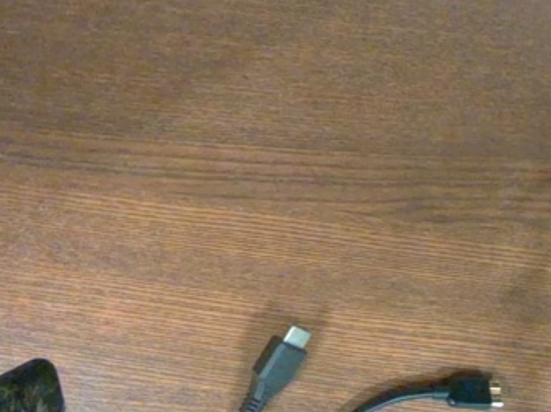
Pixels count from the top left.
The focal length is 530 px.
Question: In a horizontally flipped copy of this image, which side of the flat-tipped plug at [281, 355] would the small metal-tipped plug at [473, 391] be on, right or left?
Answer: Left.

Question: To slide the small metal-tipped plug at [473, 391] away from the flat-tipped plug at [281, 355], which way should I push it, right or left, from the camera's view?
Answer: Right.

